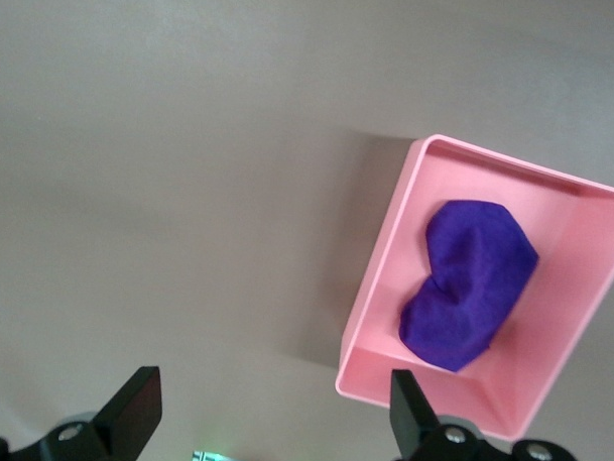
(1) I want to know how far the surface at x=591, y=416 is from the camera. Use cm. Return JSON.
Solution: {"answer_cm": 57.2}
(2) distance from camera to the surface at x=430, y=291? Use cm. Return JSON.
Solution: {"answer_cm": 51.3}
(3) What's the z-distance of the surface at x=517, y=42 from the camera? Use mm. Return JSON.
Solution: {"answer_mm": 438}
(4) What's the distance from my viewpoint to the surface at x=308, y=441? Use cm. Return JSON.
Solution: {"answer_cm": 61.7}
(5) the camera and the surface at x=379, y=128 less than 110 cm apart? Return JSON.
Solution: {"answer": true}
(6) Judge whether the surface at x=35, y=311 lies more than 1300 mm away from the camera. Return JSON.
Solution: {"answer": false}
